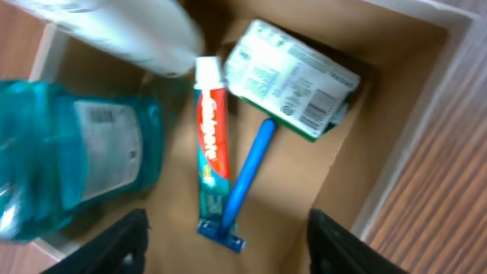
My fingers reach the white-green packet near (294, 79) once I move 47mm right, 22mm up and 112mm forward.
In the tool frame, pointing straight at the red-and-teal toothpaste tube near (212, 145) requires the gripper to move down.
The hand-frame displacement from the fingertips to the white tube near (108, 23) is 46mm left, 64mm up and 39mm forward.
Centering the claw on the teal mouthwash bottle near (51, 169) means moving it 83mm left and 1mm up.
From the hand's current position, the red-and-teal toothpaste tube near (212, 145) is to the left.
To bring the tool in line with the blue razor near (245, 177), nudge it right.
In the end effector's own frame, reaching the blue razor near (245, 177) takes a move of 15mm right, 57mm down and 104mm forward.
